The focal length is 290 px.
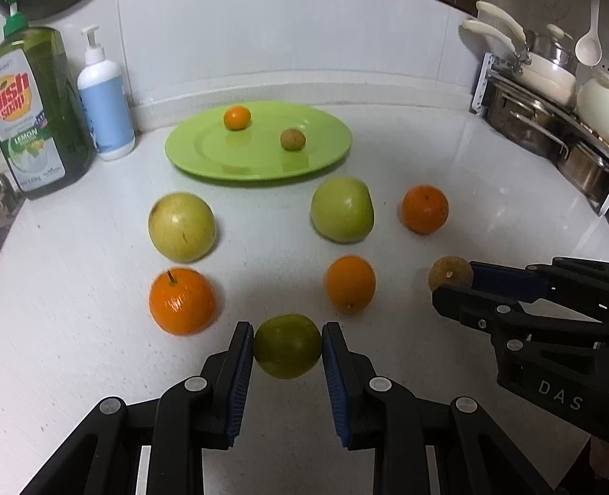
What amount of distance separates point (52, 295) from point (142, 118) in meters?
0.305

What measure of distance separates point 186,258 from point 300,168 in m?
0.141

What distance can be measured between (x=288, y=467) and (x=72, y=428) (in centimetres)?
12.9

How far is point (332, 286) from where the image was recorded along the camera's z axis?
0.169 meters

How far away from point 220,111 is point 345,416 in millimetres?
406

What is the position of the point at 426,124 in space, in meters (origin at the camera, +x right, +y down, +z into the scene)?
(0.217, -0.217, 0.446)

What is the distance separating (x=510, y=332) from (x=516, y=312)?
1.3cm

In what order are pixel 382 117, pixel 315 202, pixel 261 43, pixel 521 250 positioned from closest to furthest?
pixel 315 202 < pixel 521 250 < pixel 261 43 < pixel 382 117

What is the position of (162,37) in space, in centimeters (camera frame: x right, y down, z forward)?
(-19.4, -30.1, 29.1)

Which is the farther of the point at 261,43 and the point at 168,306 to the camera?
the point at 261,43

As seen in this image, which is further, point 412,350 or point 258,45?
point 258,45

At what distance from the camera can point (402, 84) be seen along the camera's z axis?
1.579ft

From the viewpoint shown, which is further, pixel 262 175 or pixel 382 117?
pixel 382 117

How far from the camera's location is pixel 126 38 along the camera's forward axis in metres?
0.267

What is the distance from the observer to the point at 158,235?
0.173m

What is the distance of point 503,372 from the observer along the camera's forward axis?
0.077 meters

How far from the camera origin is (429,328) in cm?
17.5

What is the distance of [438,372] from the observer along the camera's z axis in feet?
0.500

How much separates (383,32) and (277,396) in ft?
1.823

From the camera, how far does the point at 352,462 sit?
0.116 meters

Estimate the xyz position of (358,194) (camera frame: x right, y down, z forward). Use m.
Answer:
(0.037, -0.037, 0.196)

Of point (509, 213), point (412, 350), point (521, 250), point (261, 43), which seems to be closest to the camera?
point (412, 350)

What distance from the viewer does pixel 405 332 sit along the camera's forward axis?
6.77 inches
